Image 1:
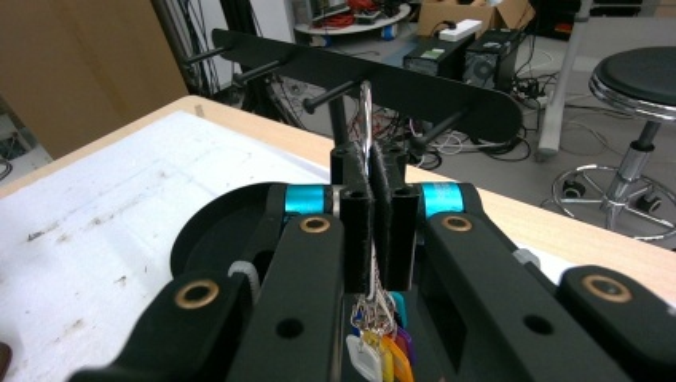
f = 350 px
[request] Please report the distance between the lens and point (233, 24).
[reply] ~4 ft
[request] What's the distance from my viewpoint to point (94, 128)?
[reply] ~5 ft
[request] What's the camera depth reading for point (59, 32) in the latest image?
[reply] ~5 ft
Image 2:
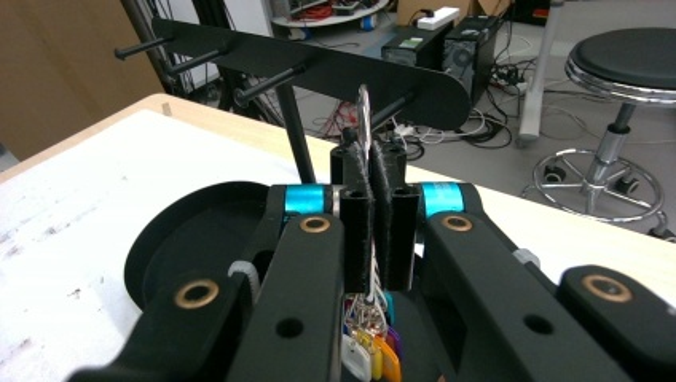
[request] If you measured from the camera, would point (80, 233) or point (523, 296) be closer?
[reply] point (523, 296)
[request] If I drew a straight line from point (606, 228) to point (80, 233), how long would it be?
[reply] ~2 ft
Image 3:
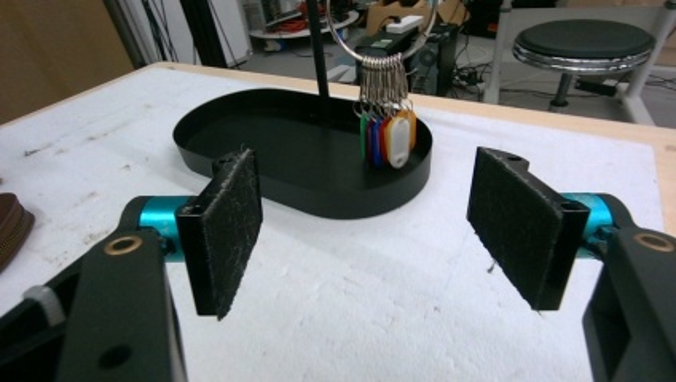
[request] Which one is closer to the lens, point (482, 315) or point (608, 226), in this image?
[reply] point (608, 226)
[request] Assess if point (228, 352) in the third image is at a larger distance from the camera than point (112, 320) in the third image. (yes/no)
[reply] yes
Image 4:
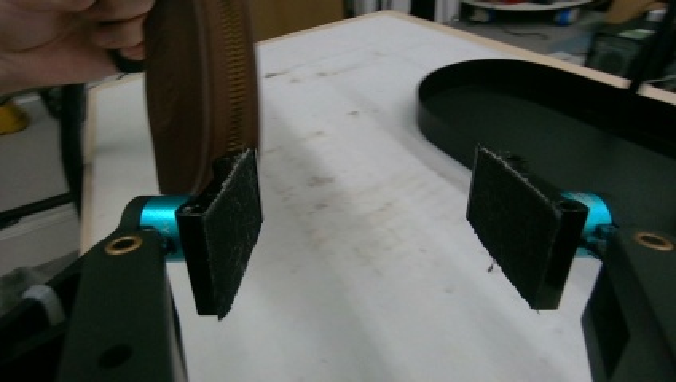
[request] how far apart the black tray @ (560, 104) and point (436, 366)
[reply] ~1 ft
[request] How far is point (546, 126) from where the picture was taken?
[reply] ~1 ft
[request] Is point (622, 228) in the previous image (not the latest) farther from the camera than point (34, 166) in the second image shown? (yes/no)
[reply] no
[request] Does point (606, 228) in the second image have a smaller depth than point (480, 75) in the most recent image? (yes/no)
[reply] yes
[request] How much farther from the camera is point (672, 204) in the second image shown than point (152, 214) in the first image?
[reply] 2 ft
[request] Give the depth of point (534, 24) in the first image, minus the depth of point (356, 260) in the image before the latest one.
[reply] 7 ft
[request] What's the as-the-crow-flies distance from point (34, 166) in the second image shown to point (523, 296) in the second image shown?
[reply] ~2 ft
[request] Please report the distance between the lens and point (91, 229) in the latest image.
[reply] ~1 ft
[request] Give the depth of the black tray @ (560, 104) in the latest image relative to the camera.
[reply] ~1 ft
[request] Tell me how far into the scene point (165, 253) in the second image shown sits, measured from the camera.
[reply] ~1 ft
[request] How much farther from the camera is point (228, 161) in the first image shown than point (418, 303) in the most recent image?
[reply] 1 ft
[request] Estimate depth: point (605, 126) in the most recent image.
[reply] ~1 ft
